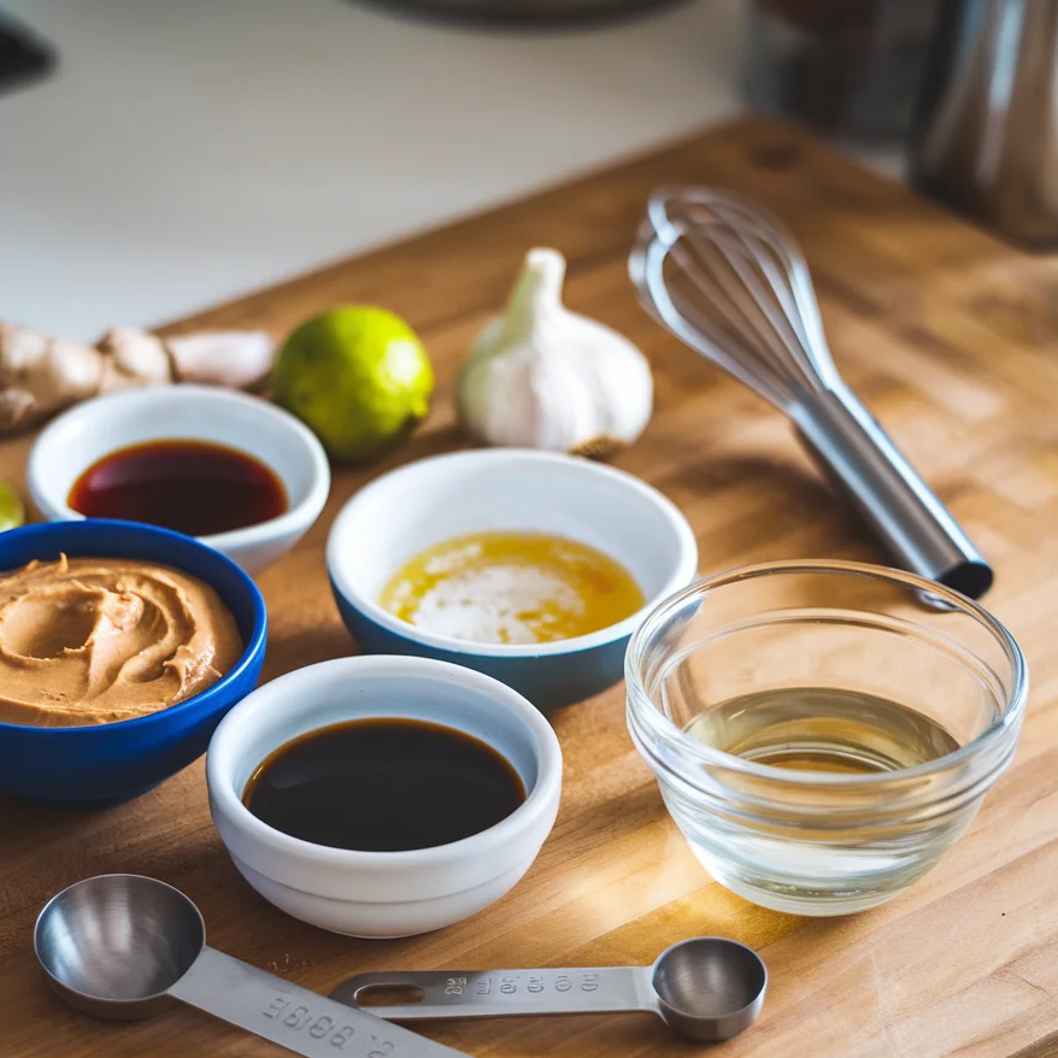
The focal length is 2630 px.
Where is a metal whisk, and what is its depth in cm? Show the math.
Location: (789, 364)
Edge pixels: (656, 194), (974, 598)
Size in pixels = √((974 − 656)² + (598 − 194)²) = 514 px
Real size ≈ 17.0 cm
Distance = focal length × real size / size in pixels = 2630 × 17.0 / 514 = 87.0 cm
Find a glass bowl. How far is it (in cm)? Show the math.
Location: (821, 724)
Edge pixels: (629, 724), (1017, 728)
Size in pixels = √((1017 − 629)² + (728 − 724)²) = 388 px
Real size ≈ 10.2 cm
Distance = focal length × real size / size in pixels = 2630 × 10.2 / 388 = 69.1 cm
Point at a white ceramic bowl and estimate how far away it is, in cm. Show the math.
Location: (519, 509)
Edge pixels: (327, 550), (697, 564)
Size in pixels = √((697 − 327)² + (564 − 550)²) = 370 px
Real size ≈ 10.8 cm
Distance = focal length × real size / size in pixels = 2630 × 10.8 / 370 = 76.8 cm
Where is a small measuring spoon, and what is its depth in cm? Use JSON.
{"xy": [175, 963], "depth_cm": 65.1}
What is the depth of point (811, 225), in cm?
96.7
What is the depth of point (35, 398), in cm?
83.5
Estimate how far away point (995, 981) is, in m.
0.650
